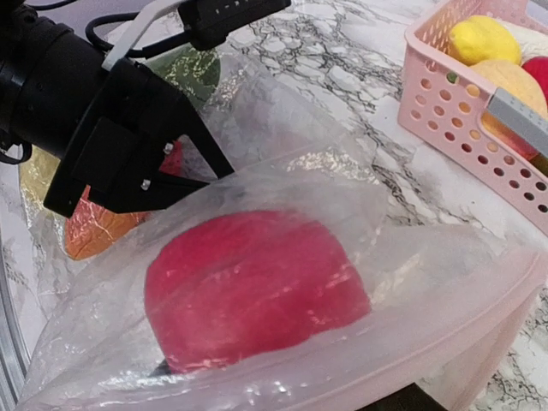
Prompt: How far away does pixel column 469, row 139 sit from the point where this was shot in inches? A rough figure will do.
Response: approximately 6 in

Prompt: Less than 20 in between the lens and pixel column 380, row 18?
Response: yes

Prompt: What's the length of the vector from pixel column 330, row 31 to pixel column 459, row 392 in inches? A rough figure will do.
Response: approximately 14 in

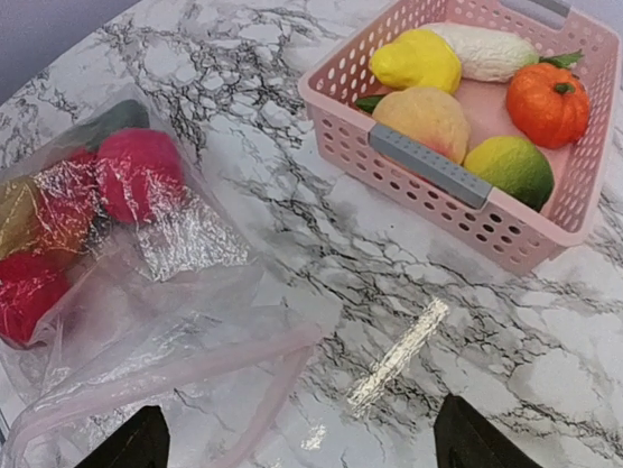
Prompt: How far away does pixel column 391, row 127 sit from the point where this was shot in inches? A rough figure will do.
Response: approximately 10 in

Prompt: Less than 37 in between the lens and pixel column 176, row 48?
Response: yes

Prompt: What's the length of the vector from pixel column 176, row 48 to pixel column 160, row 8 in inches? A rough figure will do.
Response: approximately 5 in

